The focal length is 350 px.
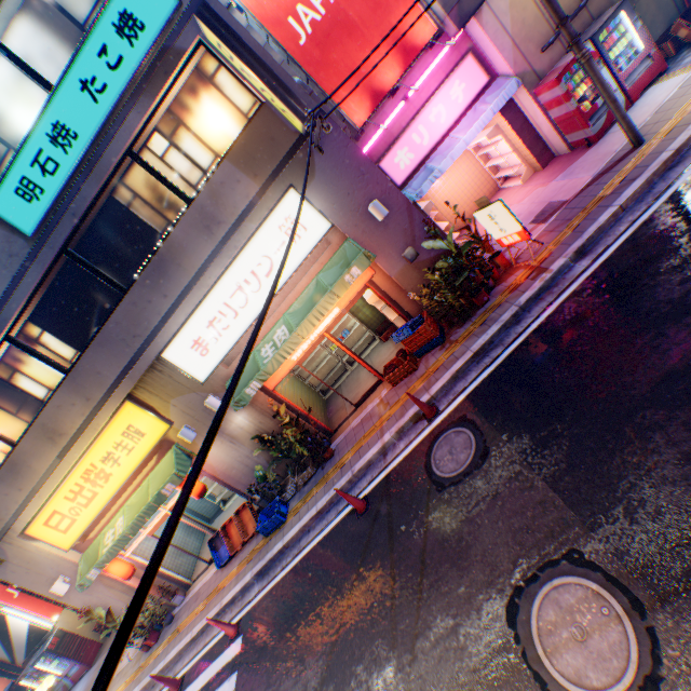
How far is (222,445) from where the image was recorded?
33.8 feet

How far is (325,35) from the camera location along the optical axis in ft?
27.6

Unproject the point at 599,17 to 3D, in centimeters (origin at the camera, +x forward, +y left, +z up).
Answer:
(890, -655, 844)

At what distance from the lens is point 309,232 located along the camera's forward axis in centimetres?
847

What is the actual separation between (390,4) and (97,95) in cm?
701

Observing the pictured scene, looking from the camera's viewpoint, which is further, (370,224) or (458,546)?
(370,224)

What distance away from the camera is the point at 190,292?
27.9 ft

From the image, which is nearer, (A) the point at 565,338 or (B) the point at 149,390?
(A) the point at 565,338

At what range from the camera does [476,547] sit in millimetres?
5156

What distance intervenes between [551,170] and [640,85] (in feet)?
8.24

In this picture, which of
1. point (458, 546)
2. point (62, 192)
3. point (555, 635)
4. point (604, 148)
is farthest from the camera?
point (604, 148)

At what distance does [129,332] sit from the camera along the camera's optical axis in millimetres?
8633

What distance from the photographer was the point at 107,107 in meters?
7.04

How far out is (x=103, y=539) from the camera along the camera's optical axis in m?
10.3

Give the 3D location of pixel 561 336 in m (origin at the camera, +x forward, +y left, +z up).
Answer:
(6.41, -4.01, 0.17)

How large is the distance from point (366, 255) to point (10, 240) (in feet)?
26.1

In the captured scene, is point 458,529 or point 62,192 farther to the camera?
point 62,192

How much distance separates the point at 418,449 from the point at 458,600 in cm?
298

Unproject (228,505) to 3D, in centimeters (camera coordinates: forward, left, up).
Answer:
(1411, 478, -655)

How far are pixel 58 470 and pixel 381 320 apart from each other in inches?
426

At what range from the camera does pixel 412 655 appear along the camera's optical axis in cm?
490

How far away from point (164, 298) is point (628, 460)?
9.36 metres

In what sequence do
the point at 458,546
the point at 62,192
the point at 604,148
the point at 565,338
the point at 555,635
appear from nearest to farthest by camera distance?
1. the point at 555,635
2. the point at 458,546
3. the point at 565,338
4. the point at 62,192
5. the point at 604,148
